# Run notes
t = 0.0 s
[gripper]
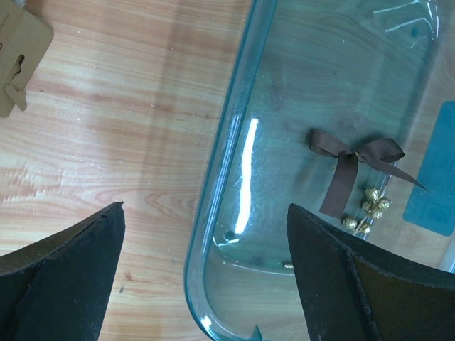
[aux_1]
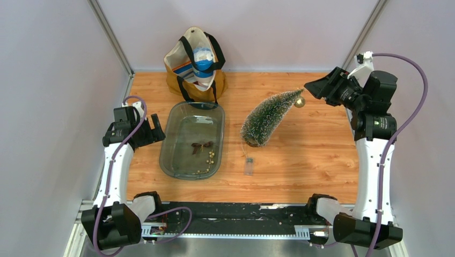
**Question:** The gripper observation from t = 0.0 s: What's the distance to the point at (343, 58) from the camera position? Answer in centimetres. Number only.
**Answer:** 29.7

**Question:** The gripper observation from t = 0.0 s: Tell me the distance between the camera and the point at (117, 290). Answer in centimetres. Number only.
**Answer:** 28.6

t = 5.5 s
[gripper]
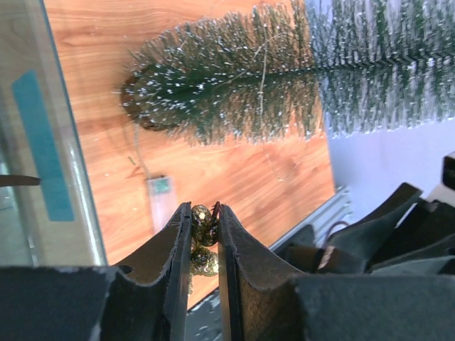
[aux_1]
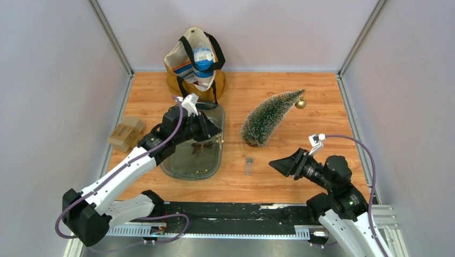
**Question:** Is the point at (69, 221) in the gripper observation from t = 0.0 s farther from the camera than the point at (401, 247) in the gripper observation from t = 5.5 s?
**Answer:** no

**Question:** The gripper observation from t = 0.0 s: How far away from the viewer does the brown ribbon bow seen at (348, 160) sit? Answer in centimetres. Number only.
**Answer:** 29.3

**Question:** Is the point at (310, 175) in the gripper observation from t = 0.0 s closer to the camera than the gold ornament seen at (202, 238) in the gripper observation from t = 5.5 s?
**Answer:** no

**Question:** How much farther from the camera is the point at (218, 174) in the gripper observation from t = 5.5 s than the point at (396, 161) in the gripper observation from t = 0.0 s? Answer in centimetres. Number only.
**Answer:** 12.5

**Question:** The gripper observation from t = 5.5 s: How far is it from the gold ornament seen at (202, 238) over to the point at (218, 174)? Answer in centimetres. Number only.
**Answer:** 33.2

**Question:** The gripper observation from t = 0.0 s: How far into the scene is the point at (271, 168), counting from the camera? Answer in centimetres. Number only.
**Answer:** 30.3

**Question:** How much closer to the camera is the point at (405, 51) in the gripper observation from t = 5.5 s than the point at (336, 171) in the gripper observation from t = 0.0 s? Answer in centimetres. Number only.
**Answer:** 6.2

